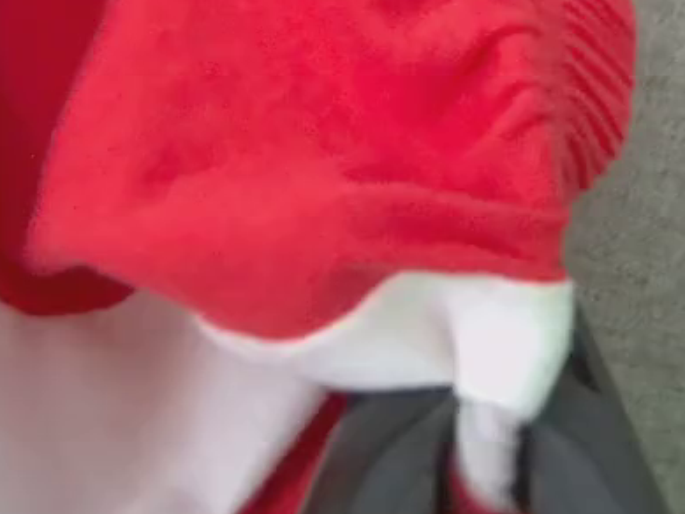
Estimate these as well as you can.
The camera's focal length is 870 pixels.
> Estimate depth: the point at <87, 470>.
90 mm.
> Is it more than 100 mm from the camera to the point at <62, 234>?
No.
> At what distance from the camera does the point at <55, 479> appear?
89 mm.
> Depth of the point at <338, 351> from the viewer?
79 mm.
> please estimate depth for the point at <398, 129>
81 mm.
> The point at <215, 99> closer than 100 mm to the lens?
Yes.
